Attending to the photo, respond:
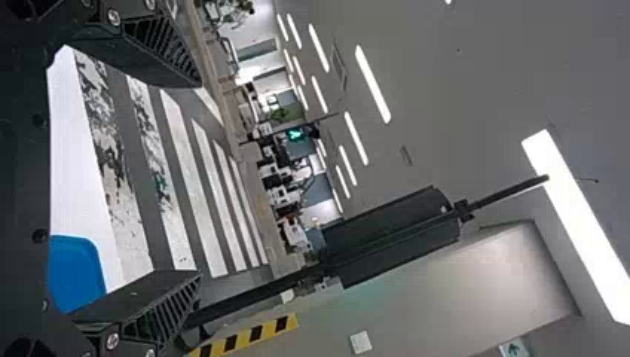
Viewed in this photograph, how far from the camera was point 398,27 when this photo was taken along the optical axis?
3.460m

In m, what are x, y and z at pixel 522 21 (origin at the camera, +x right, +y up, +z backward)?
(1.201, 0.924, -1.900)

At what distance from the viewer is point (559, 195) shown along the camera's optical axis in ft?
6.634

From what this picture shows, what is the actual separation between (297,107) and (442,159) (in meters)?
5.364

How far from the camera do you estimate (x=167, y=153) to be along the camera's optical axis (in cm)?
323.2

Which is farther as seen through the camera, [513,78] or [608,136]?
[513,78]

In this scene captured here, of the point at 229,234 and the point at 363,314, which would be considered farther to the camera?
the point at 229,234

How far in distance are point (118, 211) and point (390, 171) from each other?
4405 millimetres

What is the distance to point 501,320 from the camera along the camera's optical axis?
2246 mm

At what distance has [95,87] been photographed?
231.0 cm

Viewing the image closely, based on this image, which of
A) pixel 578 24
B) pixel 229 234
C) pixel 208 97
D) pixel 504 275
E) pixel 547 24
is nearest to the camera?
pixel 578 24

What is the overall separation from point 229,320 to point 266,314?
92.4 cm

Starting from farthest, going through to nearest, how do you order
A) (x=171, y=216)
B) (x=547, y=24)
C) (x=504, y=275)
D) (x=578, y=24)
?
(x=171, y=216), (x=504, y=275), (x=547, y=24), (x=578, y=24)

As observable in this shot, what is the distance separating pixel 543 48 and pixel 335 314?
2.125 m

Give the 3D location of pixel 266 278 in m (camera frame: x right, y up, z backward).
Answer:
(-0.975, -1.859, -5.883)

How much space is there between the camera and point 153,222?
2.466m

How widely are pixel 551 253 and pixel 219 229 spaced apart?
3401mm

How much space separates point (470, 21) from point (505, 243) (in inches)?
65.09

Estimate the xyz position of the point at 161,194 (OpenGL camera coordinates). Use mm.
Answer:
(-1364, -146, -2758)

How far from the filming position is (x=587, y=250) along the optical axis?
196.0 centimetres

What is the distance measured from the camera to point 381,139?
544.5 cm

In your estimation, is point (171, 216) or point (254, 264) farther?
point (254, 264)

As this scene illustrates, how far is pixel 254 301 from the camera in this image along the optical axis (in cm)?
164.1
